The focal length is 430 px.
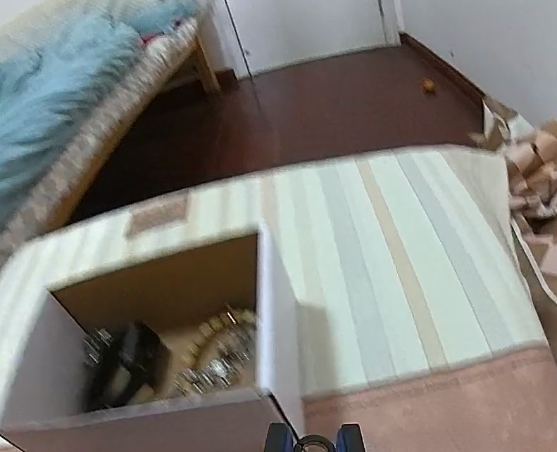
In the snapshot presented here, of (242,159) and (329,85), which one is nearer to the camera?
(242,159)

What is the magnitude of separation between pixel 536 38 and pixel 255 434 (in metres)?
1.127

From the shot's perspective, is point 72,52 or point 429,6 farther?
point 429,6

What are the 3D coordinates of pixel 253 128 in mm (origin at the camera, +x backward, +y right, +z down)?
(-1750, -105, -403)

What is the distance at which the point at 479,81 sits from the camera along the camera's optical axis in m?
1.387

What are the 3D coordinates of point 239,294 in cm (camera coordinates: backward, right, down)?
(-29.8, -2.7, 4.7)

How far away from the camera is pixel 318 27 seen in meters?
2.237

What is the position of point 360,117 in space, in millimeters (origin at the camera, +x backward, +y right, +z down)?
(-1581, 294, -414)

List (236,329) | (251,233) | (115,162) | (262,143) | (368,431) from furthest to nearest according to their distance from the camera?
(115,162) > (262,143) > (236,329) > (251,233) > (368,431)

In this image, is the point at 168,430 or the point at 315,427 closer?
the point at 168,430

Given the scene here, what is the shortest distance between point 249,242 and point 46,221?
1.945ft

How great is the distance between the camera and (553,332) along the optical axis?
537mm

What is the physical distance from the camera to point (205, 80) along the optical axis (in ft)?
7.465

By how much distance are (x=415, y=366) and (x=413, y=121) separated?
1.374m

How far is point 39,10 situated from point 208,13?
3.130 ft

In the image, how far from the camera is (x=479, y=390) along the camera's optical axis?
21.3 centimetres

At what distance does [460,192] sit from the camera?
0.359 metres

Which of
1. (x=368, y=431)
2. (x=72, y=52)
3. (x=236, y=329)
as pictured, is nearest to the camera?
(x=368, y=431)

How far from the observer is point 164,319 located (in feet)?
1.015

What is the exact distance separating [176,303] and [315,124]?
1.412 metres

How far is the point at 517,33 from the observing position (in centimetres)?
98.0

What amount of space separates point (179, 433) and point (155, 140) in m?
1.938

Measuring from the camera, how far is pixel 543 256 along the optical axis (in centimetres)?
59.1
